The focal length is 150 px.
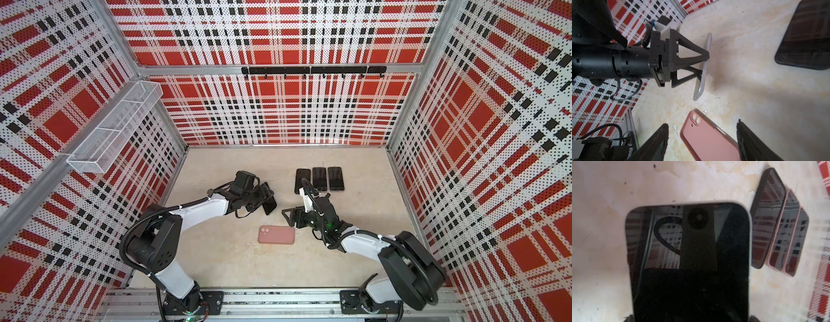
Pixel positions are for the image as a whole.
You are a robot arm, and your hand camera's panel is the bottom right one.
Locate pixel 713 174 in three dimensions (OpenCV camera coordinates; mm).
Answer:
(14, -75, 177)

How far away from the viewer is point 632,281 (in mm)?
86

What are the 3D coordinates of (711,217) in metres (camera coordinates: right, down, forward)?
(0.006, -0.012, 0.082)

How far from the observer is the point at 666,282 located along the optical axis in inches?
3.41

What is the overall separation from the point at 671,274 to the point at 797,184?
1.239 feet

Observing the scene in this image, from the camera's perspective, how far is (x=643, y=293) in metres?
0.086

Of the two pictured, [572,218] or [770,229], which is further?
[770,229]

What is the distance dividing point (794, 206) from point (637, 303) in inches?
13.61

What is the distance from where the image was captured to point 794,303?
0.440 metres

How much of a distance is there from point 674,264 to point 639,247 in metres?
0.023

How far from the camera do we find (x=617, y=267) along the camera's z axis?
0.121 meters

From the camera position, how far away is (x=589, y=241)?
10.6 cm

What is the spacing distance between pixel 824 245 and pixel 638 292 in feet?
2.486

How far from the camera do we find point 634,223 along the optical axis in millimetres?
84

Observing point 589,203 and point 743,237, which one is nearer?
point 743,237

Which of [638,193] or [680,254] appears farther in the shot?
[638,193]

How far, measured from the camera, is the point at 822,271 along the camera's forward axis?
602 millimetres
